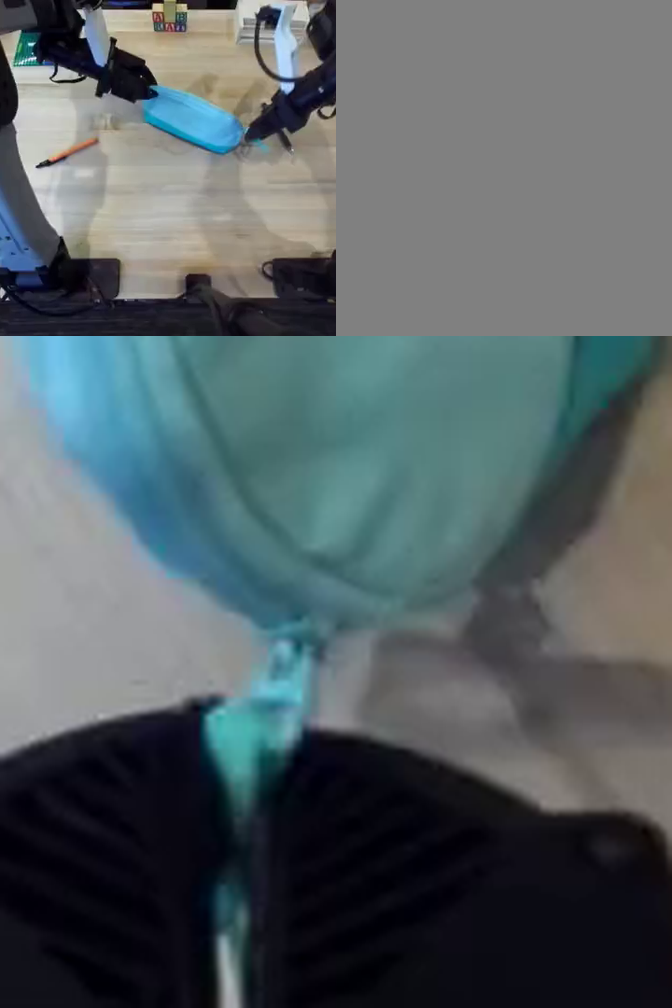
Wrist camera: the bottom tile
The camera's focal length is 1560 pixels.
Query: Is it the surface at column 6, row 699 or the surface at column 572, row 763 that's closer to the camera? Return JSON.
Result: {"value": "surface at column 572, row 763"}
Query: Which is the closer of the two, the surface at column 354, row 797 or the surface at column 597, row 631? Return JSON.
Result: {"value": "surface at column 354, row 797"}
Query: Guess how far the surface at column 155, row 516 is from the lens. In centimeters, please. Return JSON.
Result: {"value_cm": 17.5}
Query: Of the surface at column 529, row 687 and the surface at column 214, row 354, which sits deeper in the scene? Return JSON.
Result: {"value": "surface at column 529, row 687"}
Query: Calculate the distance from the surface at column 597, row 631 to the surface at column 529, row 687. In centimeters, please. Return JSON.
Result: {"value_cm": 1.5}
